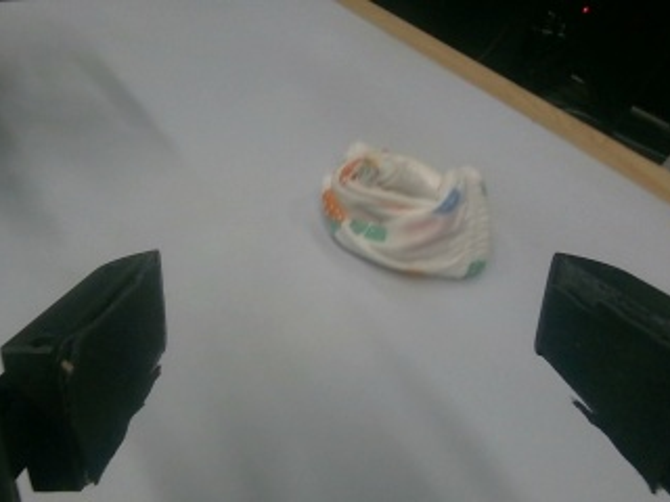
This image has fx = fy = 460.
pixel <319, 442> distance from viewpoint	20cm
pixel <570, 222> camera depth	35cm
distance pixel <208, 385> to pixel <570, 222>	28cm
